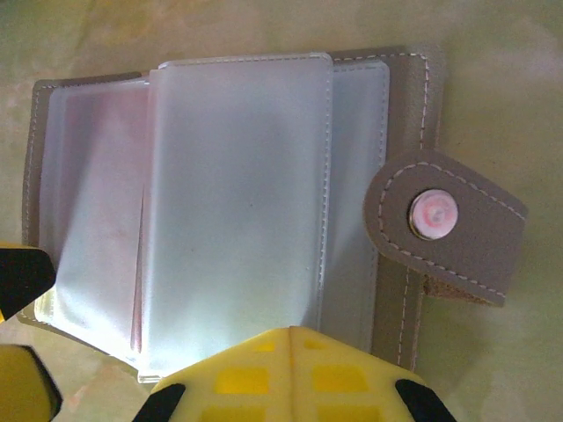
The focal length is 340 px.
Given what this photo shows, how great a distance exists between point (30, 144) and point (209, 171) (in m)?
0.113

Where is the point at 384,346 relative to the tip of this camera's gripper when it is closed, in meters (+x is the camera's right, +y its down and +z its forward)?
(0.024, -0.002, -0.007)

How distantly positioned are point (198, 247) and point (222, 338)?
0.085 feet

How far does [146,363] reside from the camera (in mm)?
98

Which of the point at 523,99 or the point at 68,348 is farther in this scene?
the point at 68,348

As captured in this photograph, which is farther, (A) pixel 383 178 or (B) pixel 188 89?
(B) pixel 188 89

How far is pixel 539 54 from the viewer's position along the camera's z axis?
0.080 meters

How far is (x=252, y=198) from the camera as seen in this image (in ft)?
0.299

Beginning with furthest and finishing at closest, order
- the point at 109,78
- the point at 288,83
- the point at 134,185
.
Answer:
the point at 109,78
the point at 134,185
the point at 288,83

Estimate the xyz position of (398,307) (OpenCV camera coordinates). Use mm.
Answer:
(29, 24, 86)

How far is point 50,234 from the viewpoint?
0.434 feet

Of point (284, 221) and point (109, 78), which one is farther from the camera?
point (109, 78)

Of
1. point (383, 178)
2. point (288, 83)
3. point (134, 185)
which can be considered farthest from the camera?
point (134, 185)

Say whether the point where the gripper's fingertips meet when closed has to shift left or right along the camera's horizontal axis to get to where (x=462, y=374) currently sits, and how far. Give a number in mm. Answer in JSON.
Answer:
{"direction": "right", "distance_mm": 42}

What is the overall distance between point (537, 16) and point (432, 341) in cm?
8.2

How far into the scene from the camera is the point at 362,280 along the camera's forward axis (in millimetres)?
87

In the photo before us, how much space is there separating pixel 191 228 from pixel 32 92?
0.414ft

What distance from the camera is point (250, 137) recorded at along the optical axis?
0.090 metres

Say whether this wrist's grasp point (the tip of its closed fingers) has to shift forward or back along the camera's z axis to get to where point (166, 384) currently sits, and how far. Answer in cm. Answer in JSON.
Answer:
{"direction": "back", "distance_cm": 2.9}

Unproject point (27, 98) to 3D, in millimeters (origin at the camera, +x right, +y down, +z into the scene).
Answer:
(-120, -53, 159)

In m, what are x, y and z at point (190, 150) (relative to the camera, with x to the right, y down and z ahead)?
(-0.025, -0.017, 0.093)

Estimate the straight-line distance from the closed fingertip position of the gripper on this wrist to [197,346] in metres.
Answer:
0.026

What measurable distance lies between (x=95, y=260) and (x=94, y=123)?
50 millimetres

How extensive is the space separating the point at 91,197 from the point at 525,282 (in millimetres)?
135

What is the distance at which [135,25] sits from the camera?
134 mm

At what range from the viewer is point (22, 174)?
157 mm

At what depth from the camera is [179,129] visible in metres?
0.093
